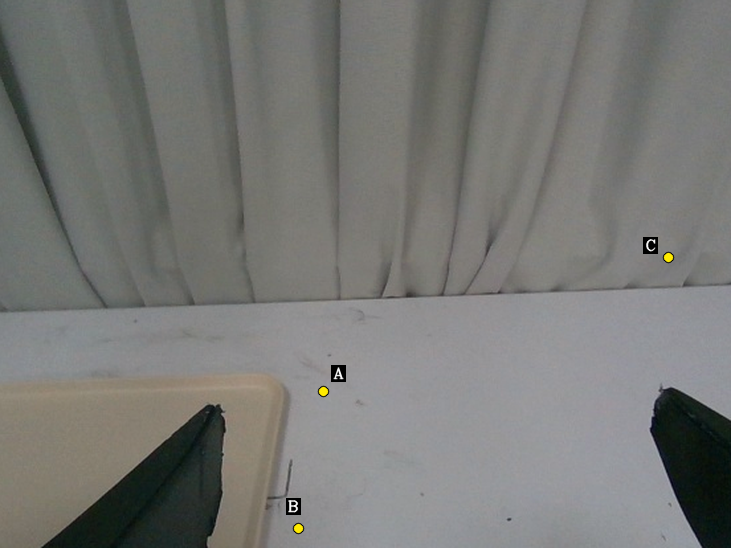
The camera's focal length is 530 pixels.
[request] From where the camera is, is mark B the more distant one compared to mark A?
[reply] no
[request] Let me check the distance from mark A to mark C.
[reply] 42.8 cm
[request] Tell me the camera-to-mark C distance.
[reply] 60.7 cm
